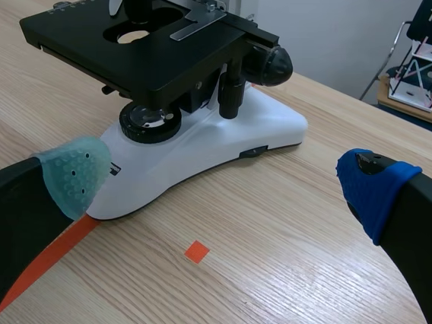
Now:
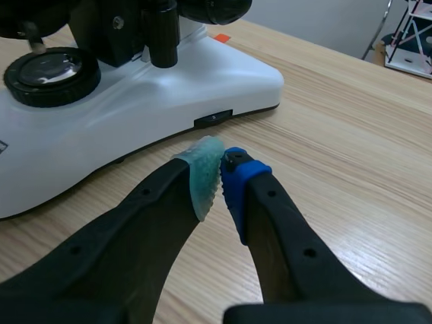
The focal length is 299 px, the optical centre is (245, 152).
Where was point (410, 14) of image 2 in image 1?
[413, 54]
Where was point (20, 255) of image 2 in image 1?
[122, 246]
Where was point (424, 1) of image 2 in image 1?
[426, 42]
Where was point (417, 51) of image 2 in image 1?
[418, 85]
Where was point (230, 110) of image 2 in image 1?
[266, 146]
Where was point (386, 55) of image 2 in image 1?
[390, 87]
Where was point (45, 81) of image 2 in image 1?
[149, 125]
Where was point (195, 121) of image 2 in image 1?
[241, 153]
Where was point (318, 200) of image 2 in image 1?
[330, 219]
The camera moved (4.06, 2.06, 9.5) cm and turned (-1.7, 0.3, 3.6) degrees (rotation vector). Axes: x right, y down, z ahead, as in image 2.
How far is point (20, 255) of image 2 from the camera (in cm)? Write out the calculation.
In image 1: (122, 246)
Lens distortion: too large to triangulate
Estimated depth ≈ 21.4 cm
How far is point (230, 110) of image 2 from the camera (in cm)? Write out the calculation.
In image 1: (266, 146)
Lens distortion: small
Corrected for the turn = (266, 146) rotated by (1.7, -0.3, -3.6) degrees = (264, 136)
Parallax in x = 264 - 230 = 34 px
Pixels from centre = 264 - 245 = 19 px
Depth = (focal length * move right - pixels from centre * move ahead) / parallax = (299 * 4.06 - 19 * 9.5) / 34 = (1213.94 - 180.5) / 34 = 1033.44 / 34 = 30.4 cm
